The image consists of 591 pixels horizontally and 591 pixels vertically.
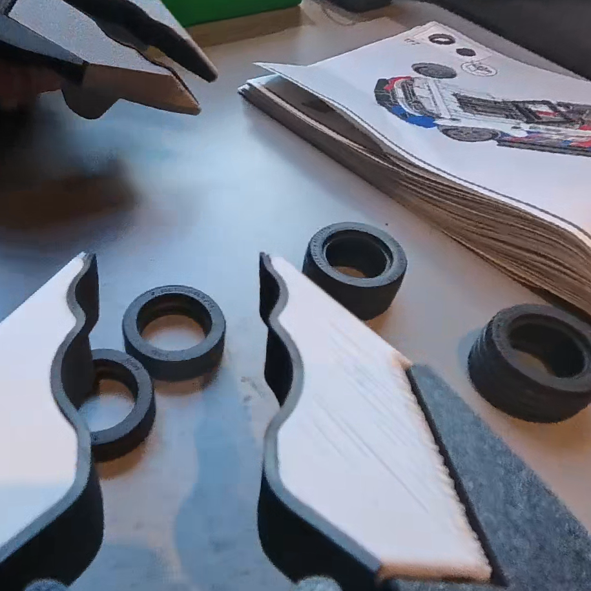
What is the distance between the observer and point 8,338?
0.091 metres

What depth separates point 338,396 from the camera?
91 millimetres

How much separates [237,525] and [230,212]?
165 millimetres

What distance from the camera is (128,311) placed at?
0.684 ft

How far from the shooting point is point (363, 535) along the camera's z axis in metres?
0.069

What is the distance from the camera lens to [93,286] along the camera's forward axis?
0.124 metres

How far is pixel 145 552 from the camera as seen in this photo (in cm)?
16.1

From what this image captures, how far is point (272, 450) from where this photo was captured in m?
0.079

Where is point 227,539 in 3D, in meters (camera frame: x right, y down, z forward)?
(-0.024, 0.081, 0.170)

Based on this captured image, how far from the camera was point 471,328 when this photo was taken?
0.251 m

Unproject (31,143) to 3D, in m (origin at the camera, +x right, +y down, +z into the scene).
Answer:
(-0.167, -0.096, 0.302)

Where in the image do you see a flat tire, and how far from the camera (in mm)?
[173, 333], 222 mm
